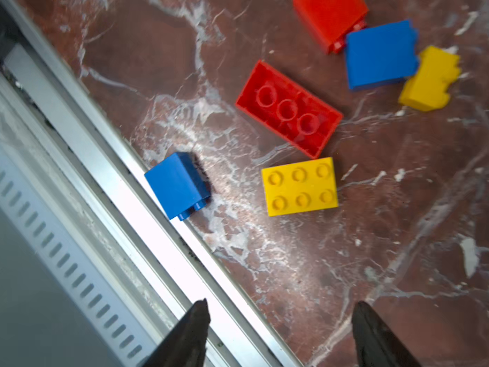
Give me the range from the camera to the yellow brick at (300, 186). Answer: 160 mm.
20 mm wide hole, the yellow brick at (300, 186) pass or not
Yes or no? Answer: No.
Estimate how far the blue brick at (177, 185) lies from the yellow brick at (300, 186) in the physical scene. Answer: 91 mm.
